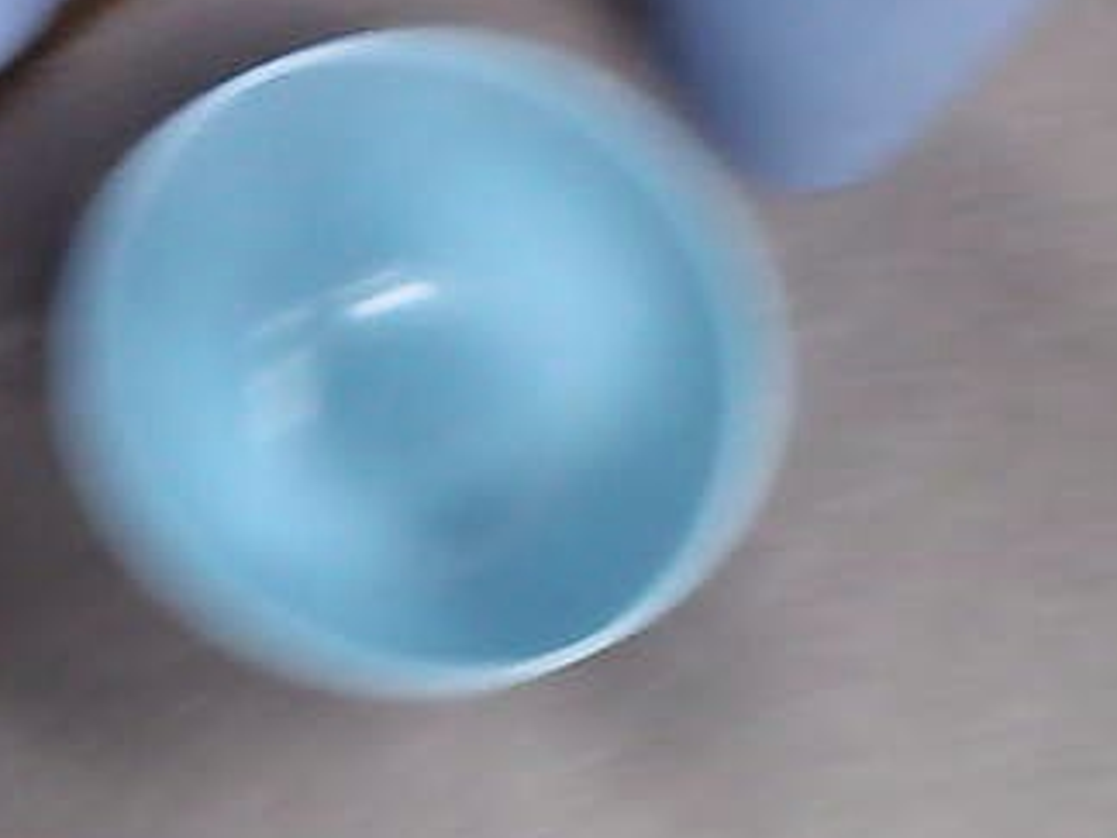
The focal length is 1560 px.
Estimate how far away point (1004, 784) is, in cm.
32.1
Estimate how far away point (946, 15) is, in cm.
25.0
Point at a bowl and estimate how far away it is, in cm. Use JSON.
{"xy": [411, 363], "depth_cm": 31.8}
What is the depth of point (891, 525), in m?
0.329
